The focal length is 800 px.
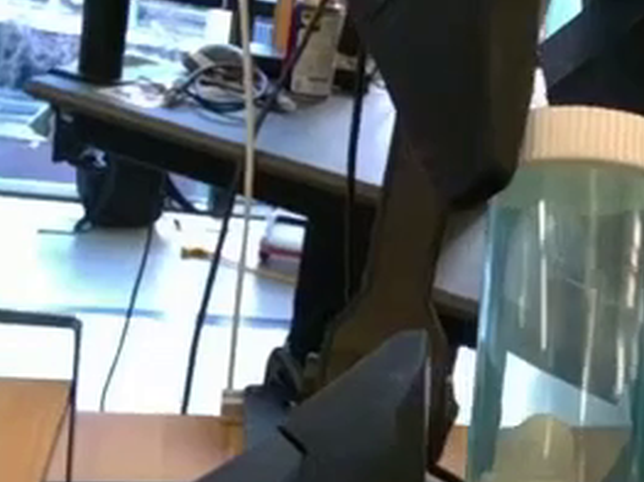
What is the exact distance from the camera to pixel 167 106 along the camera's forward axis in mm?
712

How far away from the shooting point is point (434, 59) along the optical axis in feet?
0.398

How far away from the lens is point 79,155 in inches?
28.87

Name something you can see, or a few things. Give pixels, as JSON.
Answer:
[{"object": "clear greenish bottle", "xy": [576, 390]}]

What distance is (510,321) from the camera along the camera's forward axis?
9.7cm

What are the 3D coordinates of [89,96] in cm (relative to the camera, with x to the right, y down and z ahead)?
(-18.9, -12.1, 69.9)

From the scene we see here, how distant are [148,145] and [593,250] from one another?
0.636 m

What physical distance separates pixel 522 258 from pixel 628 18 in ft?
0.283

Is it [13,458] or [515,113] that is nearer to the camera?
[515,113]

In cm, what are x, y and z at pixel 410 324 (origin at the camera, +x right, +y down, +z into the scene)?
(5.2, 4.7, 45.2)

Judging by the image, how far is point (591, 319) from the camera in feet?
0.300

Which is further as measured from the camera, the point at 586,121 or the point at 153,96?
the point at 153,96

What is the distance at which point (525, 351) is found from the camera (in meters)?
0.095

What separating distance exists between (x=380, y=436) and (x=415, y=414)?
1.4 centimetres

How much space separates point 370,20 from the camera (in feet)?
0.468

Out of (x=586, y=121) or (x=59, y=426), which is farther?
(x=59, y=426)

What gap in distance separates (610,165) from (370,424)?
46 millimetres

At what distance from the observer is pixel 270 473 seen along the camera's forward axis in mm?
67
